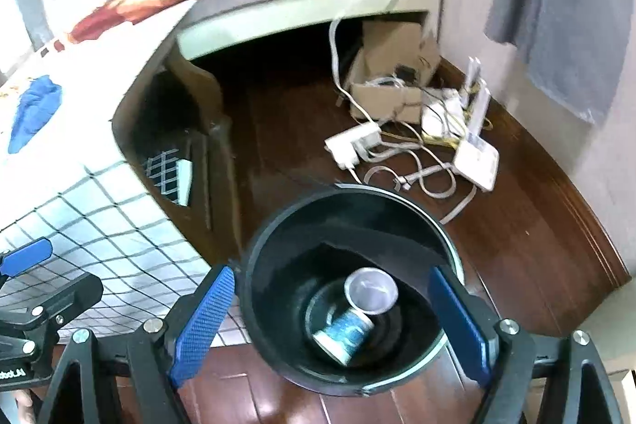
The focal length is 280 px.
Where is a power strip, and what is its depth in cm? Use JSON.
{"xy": [354, 146], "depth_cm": 67.5}
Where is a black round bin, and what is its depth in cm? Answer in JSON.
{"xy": [285, 303], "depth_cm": 40.6}
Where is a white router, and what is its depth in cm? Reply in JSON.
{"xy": [478, 159], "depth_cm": 61.8}
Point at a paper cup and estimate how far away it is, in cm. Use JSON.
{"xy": [357, 315], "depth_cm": 42.6}
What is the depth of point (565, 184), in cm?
51.6
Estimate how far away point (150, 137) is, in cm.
72.2
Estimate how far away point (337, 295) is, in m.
0.504
